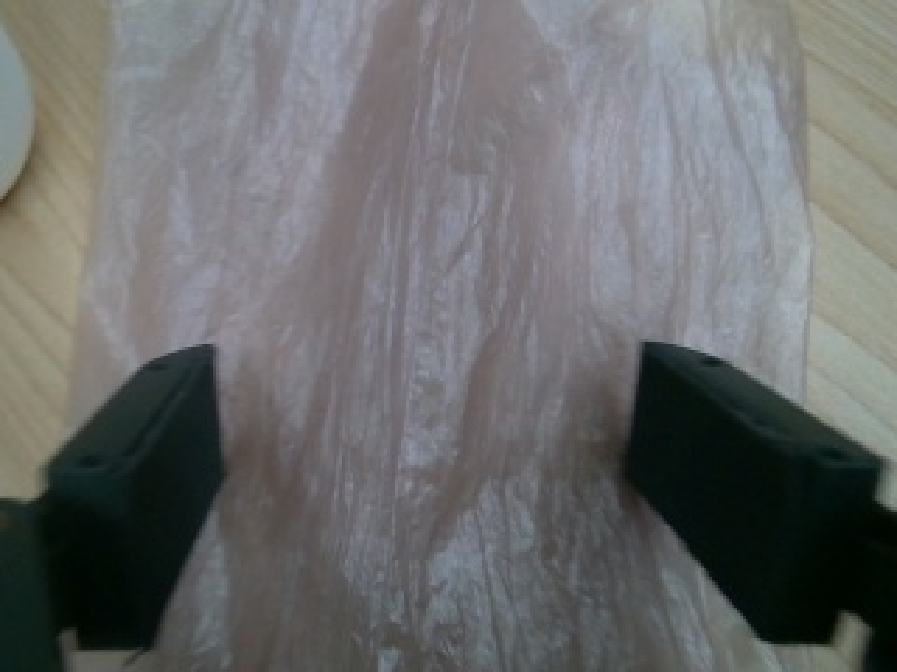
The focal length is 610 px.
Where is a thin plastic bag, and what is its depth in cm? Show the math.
Pixel: (449, 281)
Edges: (79, 336), (805, 336)
Size in pixels = 805 − 79 = 726 px
Real size ≈ 13.2 cm
Depth = focal length × real size ÷ size in pixels = 610 × 13.2 ÷ 726 = 11.1 cm
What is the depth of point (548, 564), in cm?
10.1
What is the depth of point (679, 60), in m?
0.123
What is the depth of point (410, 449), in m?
0.105
